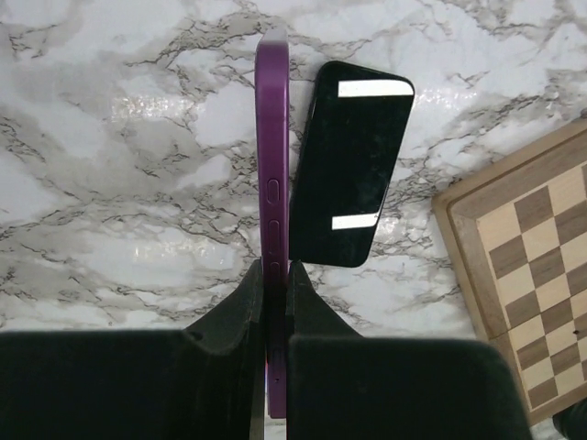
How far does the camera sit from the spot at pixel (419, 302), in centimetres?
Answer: Around 32.6 centimetres
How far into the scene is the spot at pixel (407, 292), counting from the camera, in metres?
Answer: Around 0.319 metres
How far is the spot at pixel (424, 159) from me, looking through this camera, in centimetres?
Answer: Around 27.9 centimetres
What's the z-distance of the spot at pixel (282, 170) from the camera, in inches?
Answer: Around 3.5 inches
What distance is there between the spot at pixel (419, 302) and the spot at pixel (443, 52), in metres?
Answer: Around 0.207 metres
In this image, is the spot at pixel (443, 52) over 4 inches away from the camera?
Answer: Yep
